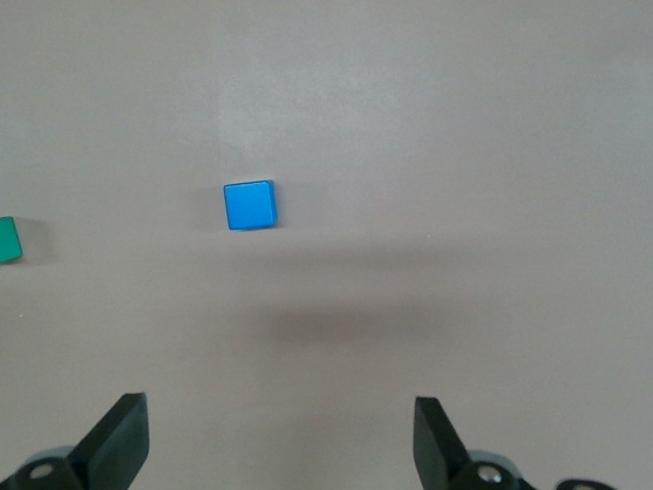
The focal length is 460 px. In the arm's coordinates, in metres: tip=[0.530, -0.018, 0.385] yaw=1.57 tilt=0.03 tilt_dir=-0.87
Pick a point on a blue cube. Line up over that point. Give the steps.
Blue cube: pixel (250, 201)
Where the gripper would land: (310, 246)
Error right in the picture ≈ -0.064 m
Error up in the picture ≈ 0.058 m
Picture right, in the arm's axes = (cos(yaw), sin(yaw)) = (cos(1.57), sin(1.57)) = (0.001, 1.000)
Picture up, in the arm's axes = (-sin(yaw), cos(yaw)) = (-1.000, 0.001)
Move = error right × picture right + error up × picture up = -0.064 × (0.001, 1.000) + 0.058 × (-1.000, 0.001) = (-0.058, -0.064) m
Target = tip + move = (0.530, -0.018) + (-0.058, -0.064) = (0.472, -0.082) m
Distance to move = √((-0.058)² + (-0.064)²) = 0.086 m
Lined up before moving (within 0.02 m)? 0.086 ≥ 0.02, so no
